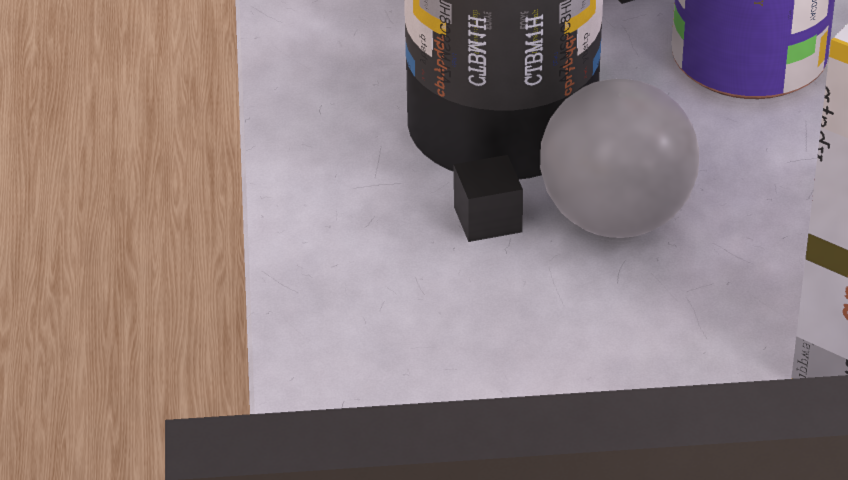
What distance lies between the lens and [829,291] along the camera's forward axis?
0.963 meters

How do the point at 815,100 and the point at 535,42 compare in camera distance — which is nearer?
the point at 535,42

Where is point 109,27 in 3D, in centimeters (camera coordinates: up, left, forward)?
(23.6, 34.9, 272.5)

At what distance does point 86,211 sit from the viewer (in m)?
2.488

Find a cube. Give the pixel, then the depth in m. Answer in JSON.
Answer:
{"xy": [488, 198], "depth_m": 1.059}

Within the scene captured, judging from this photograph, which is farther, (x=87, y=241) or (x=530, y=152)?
(x=87, y=241)

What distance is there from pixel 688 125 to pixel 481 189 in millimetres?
93

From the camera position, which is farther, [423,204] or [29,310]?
[29,310]

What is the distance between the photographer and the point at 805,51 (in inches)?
44.53

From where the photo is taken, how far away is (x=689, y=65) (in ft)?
3.768

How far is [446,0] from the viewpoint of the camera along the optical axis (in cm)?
104.9

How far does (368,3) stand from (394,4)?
0.013 meters

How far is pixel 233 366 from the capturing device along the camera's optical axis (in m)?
2.315

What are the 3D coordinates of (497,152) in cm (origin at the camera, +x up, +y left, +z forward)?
(3.9, -3.3, 109.4)

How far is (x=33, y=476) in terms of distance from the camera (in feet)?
7.255

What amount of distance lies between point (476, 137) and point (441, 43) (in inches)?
1.93

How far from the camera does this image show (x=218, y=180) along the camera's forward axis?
8.275ft
